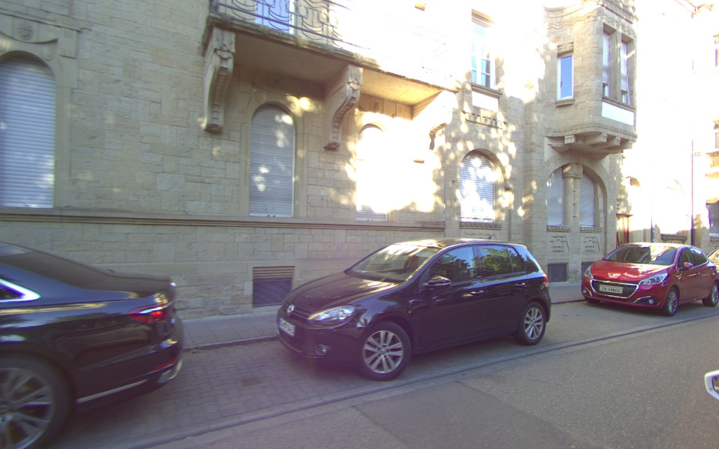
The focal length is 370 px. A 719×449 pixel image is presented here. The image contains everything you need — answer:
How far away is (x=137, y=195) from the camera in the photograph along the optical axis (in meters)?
5.93

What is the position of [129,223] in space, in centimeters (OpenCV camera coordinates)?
(-360, -1, 585)

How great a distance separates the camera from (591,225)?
12975mm

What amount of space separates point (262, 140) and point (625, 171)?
13995mm

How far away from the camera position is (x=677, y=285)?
7.96 metres

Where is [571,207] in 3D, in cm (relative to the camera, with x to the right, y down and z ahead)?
(695, -55, 1215)

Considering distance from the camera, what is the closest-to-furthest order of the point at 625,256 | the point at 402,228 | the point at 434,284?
the point at 434,284, the point at 402,228, the point at 625,256

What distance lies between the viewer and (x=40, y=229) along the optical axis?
17.5 feet

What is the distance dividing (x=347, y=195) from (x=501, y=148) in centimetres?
539

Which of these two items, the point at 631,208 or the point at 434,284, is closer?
the point at 434,284

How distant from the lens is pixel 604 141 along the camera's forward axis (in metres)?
11.2

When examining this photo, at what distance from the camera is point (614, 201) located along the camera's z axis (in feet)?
46.2

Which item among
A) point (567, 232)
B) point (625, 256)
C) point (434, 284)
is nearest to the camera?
point (434, 284)

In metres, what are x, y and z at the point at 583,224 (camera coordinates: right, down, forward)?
(7.72, -0.02, 12.80)

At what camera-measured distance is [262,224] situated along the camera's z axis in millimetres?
6882

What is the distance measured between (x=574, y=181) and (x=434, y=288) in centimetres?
1029

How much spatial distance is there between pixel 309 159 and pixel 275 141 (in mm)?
734

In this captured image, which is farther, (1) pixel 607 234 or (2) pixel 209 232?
(1) pixel 607 234

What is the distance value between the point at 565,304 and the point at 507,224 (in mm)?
2916

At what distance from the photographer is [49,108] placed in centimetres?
558

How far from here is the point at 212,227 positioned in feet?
21.3

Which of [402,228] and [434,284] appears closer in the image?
[434,284]

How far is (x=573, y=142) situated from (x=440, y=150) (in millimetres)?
4861
